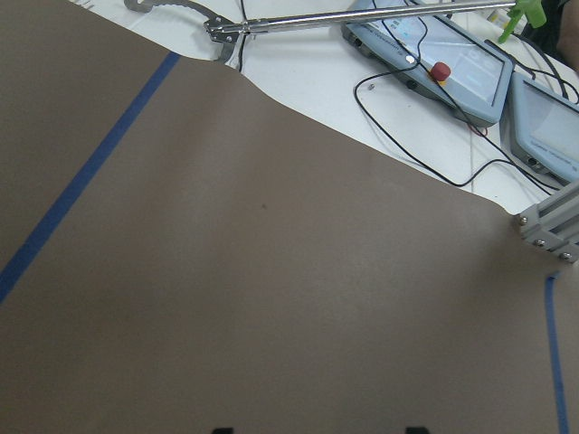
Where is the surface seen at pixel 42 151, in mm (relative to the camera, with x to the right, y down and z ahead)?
(-165, -46, 281)

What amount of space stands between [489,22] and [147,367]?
1012mm

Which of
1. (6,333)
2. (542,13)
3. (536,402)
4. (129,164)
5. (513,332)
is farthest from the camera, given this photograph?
(542,13)

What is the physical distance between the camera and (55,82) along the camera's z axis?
312 mm

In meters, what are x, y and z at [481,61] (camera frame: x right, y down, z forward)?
(0.345, -0.285, 0.755)

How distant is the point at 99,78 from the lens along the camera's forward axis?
1.081 ft

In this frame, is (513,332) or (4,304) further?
(513,332)

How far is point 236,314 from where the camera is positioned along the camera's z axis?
27.3cm

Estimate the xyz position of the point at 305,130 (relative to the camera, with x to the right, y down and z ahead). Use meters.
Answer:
(0.014, -0.081, 0.384)

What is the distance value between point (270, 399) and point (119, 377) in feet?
0.288

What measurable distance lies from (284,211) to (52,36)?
0.759 ft

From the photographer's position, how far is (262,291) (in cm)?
28.8

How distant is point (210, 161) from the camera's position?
327 mm

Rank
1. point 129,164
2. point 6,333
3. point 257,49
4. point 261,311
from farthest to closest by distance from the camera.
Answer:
point 257,49 > point 129,164 > point 261,311 > point 6,333

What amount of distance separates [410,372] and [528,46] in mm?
940

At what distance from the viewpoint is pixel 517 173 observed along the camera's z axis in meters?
0.666

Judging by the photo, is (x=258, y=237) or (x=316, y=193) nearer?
(x=258, y=237)

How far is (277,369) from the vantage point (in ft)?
0.867

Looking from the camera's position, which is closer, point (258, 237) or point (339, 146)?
point (258, 237)

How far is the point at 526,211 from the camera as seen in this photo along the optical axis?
41.4cm

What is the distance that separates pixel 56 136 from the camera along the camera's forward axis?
0.290 metres

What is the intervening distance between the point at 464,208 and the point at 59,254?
34.6cm

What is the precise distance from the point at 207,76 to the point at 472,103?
18.40 inches
